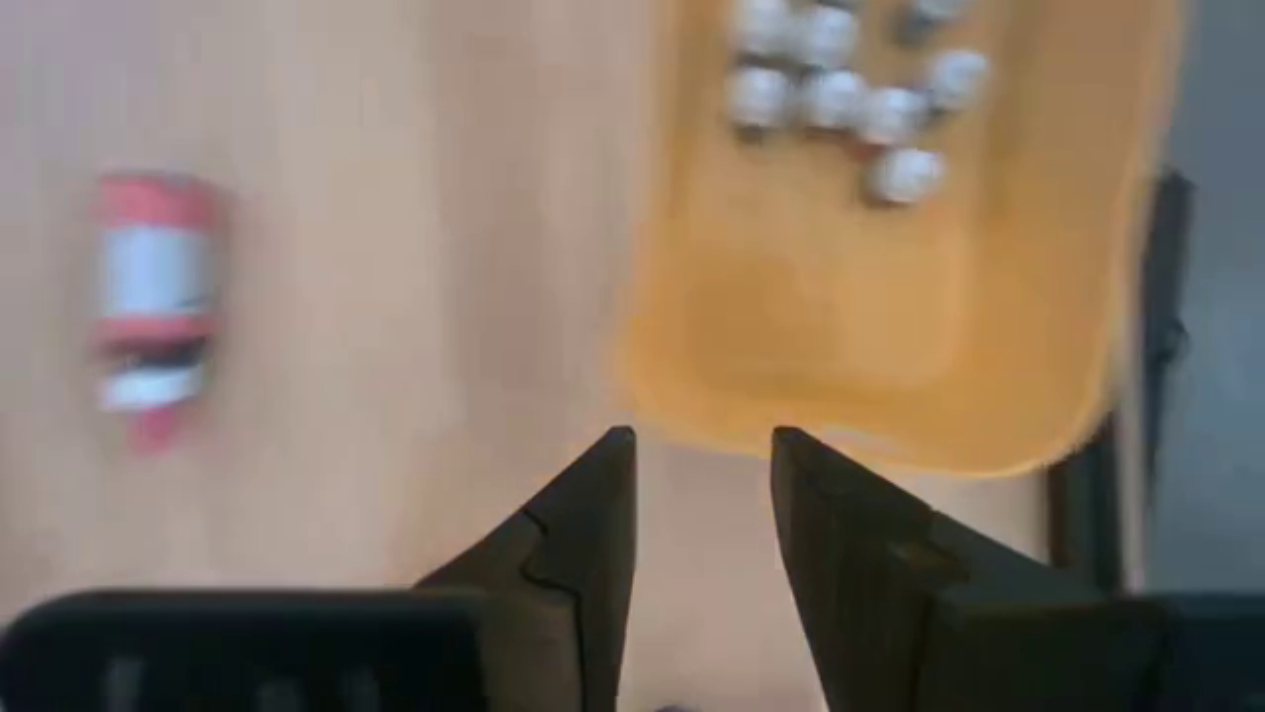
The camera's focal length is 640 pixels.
> How wide is the white cap at pixel x=837, y=89 from the gripper's point of view?
A: 1.1 cm
B: 2.4 cm
B: 2.4 cm
